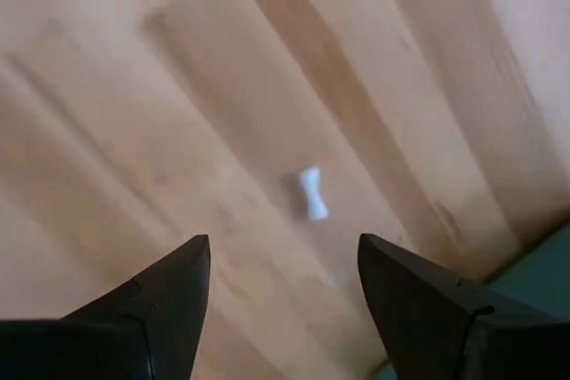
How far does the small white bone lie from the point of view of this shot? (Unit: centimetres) 15.4 cm
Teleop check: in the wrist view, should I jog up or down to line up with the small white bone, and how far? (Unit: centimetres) 0.7 cm up
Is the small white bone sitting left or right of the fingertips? right
